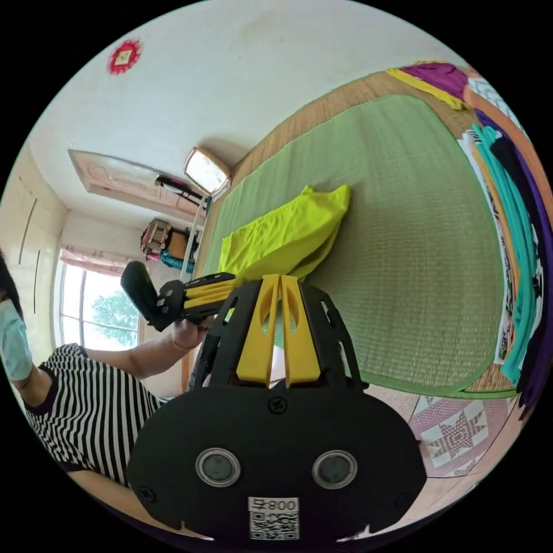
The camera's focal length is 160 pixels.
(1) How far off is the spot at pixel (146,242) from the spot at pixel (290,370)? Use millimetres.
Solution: approx. 2728 millimetres
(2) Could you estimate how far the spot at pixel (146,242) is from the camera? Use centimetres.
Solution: approx. 187 centimetres
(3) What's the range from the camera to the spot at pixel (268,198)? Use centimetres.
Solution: approx. 54 centimetres
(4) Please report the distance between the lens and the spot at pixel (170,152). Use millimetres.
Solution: approx. 803 millimetres
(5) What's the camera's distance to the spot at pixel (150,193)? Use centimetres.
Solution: approx. 140 centimetres
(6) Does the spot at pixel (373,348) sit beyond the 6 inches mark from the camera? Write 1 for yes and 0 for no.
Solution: 1
